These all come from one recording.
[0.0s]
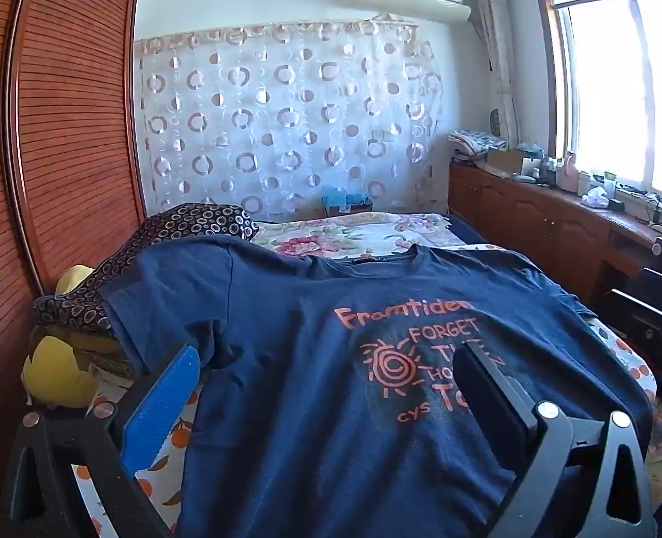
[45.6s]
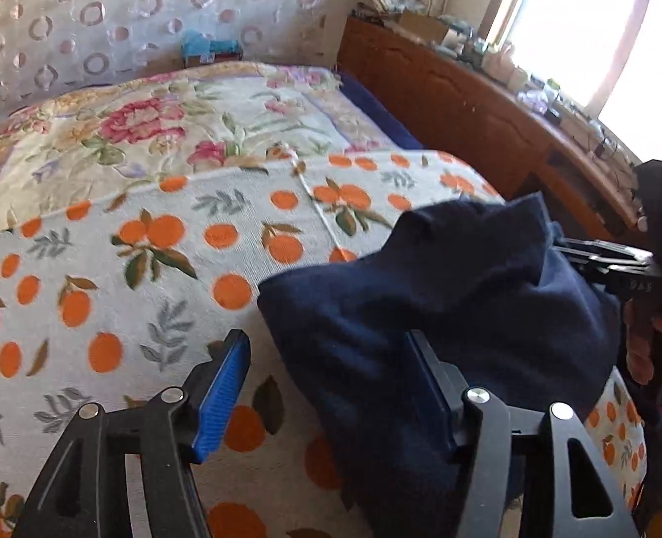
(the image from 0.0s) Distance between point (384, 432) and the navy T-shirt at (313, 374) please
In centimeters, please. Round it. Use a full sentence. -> As the crow flies, point (384, 432) to the navy T-shirt at (313, 374) is 9 centimetres.
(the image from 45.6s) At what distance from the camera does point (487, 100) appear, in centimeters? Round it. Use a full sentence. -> From the lens, point (487, 100) is about 101 centimetres away.
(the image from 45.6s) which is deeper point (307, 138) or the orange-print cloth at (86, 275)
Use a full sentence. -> Of point (307, 138) and the orange-print cloth at (86, 275), the more distant from the viewpoint is point (307, 138).
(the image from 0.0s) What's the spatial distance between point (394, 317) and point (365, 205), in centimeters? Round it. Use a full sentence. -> Taking depth into account, point (394, 317) and point (365, 205) are 178 centimetres apart.
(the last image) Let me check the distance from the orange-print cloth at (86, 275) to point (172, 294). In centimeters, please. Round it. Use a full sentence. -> The estimated distance from point (172, 294) to the orange-print cloth at (86, 275) is 6 centimetres.
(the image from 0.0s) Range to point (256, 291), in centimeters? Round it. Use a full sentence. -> The scene depth at point (256, 291) is 39 centimetres.
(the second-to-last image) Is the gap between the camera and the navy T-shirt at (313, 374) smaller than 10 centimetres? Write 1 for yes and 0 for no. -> 0
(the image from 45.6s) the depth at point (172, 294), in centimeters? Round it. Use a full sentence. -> Point (172, 294) sits 15 centimetres from the camera.
